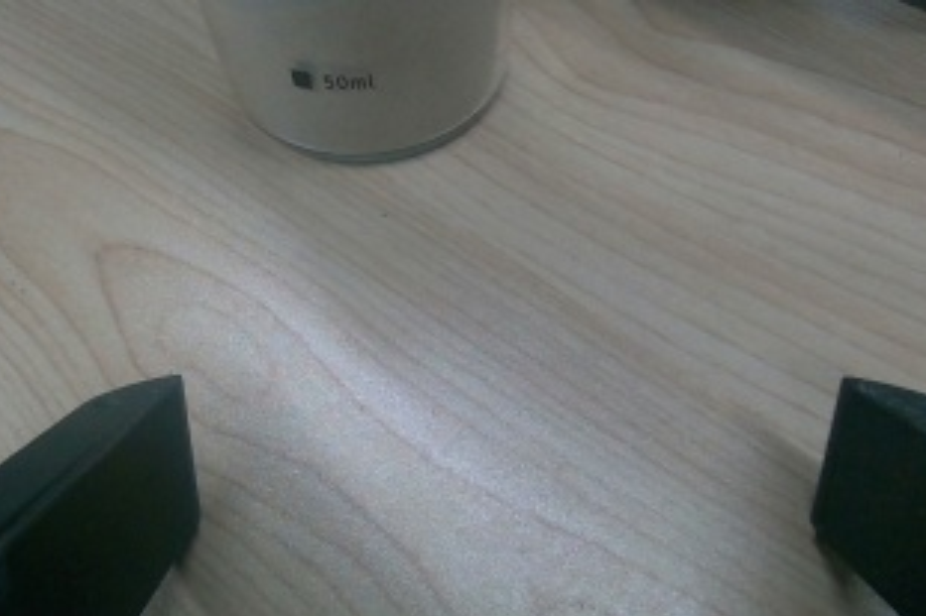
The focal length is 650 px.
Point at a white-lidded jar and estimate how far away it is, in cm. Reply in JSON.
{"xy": [364, 78], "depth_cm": 11.1}
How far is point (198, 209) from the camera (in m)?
0.123
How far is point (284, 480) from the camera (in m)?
0.098
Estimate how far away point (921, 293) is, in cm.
11.2
